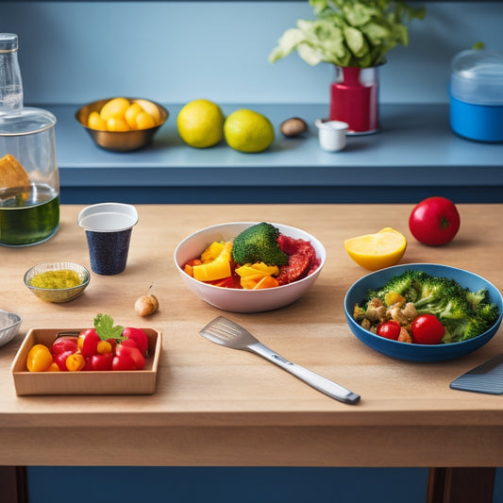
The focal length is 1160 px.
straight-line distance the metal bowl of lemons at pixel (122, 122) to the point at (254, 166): 0.3 meters
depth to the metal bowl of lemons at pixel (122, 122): 2.2 meters
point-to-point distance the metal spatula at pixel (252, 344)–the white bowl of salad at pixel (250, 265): 0.1 meters
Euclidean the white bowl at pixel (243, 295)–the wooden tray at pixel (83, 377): 0.2 meters
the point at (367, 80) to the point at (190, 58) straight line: 0.4 meters
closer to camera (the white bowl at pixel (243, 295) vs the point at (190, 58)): the white bowl at pixel (243, 295)
